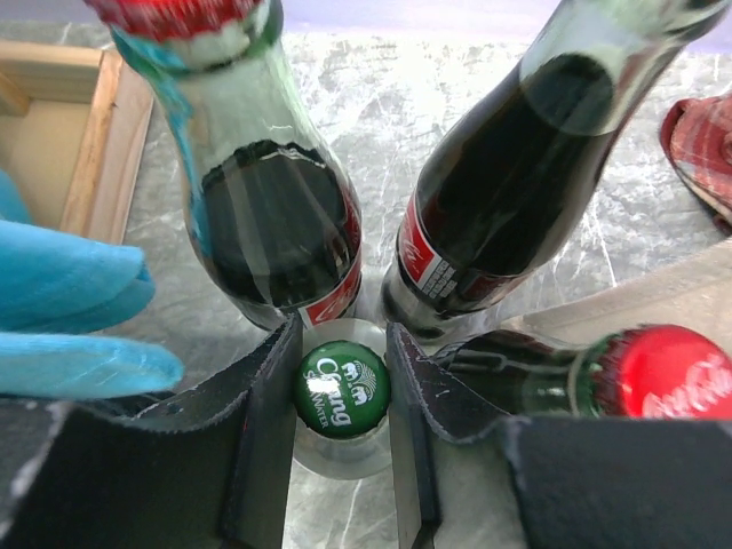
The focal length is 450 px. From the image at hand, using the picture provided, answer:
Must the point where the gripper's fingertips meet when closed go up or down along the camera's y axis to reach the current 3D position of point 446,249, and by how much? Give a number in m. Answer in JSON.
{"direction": "up", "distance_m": 0.028}

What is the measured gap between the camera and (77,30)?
1.287 feet

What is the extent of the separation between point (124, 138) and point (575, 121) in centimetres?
32.8

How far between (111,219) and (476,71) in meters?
0.33

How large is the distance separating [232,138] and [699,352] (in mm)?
104

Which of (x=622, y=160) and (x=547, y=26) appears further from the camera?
(x=622, y=160)

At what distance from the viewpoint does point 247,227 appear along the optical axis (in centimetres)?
12.5

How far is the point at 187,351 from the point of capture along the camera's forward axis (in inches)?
12.64

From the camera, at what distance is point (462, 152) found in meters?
0.14

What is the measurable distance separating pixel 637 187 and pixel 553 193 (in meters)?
0.31

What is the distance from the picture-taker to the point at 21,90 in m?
0.35

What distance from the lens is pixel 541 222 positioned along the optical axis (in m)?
0.14

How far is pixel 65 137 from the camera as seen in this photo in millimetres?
357

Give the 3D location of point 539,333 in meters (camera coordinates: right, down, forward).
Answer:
(0.113, 0.036, 0.289)

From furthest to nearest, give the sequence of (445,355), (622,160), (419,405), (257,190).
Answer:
1. (622,160)
2. (445,355)
3. (257,190)
4. (419,405)

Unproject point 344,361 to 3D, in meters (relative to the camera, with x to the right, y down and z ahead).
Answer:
(-0.005, 0.021, 0.110)

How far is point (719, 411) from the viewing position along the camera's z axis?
0.271 feet

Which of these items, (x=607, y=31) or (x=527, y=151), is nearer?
(x=607, y=31)

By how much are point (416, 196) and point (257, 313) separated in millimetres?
77

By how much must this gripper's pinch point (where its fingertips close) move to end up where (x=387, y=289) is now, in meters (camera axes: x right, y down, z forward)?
(0.021, -0.009, 0.148)

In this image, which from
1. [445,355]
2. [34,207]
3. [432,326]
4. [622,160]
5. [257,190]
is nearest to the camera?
[257,190]

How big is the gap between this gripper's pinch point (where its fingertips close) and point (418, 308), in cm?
9.8

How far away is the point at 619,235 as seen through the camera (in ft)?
1.18

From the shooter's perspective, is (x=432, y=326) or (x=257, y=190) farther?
(x=432, y=326)

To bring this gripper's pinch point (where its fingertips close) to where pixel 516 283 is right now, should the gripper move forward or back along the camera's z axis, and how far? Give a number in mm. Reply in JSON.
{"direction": "forward", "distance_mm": 28}

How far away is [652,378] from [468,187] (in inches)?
3.00

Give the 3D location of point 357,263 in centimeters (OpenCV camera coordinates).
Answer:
(-0.3, -0.6, 18.1)
